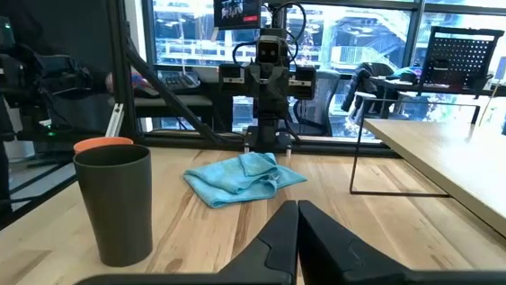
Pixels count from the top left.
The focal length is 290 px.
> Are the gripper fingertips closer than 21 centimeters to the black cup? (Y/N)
N
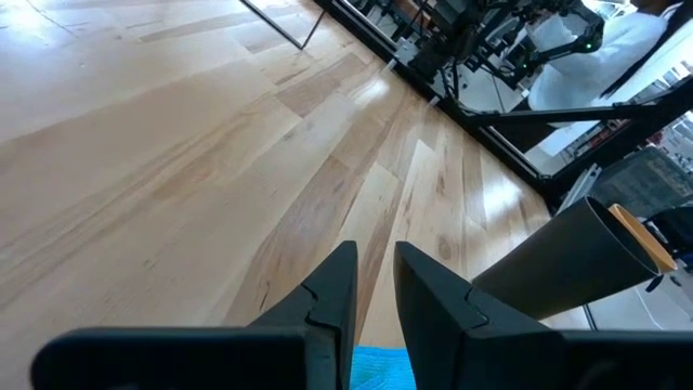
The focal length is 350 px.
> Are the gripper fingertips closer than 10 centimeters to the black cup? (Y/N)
N
